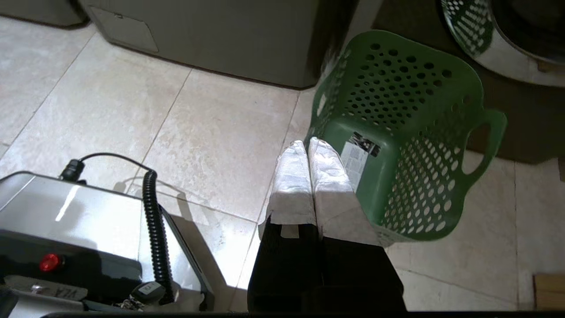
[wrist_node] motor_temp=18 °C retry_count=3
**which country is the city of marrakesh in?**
marrakesh is in morocco.

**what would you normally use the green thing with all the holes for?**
carrying laundry

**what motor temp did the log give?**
18 °C

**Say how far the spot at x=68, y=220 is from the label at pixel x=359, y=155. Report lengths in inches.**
26.5 in

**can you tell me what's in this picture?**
a gripper with two silvery wrapped fingers points at a green plastic basket on a tiled floor, with a machine and a coiled black cable off to the left.

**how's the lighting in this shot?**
it's uneven, with a bright patch on the floor and darker areas around the edges.

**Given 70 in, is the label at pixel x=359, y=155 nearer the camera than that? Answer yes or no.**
Yes

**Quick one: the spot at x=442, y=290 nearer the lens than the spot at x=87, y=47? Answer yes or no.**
Yes

